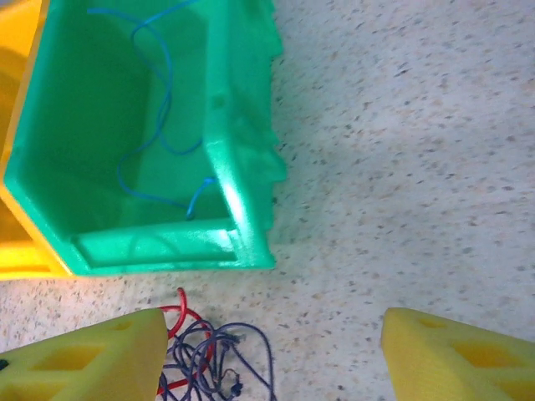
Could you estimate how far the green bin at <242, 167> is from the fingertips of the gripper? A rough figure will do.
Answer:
The green bin at <242, 167> is 0.06m away.
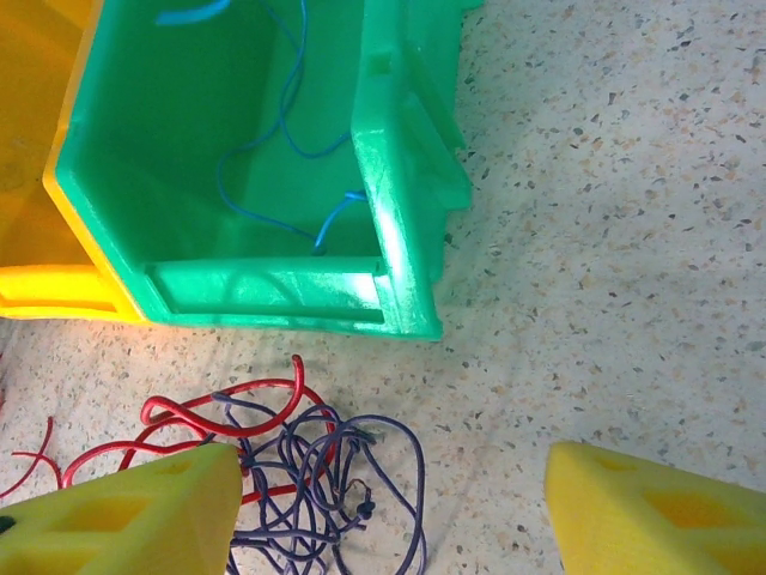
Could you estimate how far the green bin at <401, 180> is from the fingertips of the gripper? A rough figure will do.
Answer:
The green bin at <401, 180> is 0.06m away.
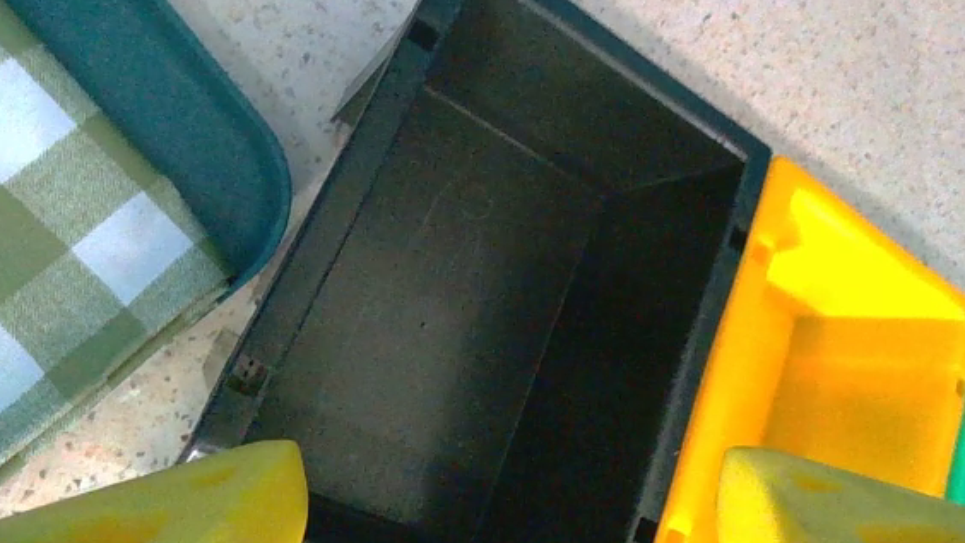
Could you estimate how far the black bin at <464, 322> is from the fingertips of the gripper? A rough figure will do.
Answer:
The black bin at <464, 322> is 0.15m away.
